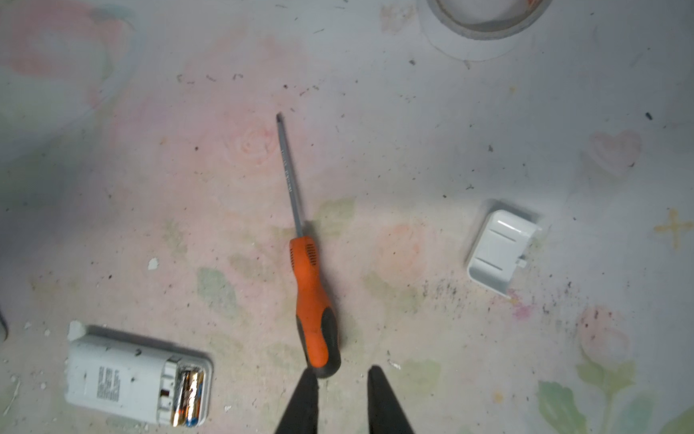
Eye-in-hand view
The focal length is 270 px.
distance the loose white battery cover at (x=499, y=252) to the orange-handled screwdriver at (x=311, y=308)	15.0 cm
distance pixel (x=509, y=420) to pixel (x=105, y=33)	47.6 cm
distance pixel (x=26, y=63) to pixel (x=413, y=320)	43.2 cm
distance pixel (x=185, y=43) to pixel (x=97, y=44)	9.0 cm
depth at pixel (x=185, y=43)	24.8 cm
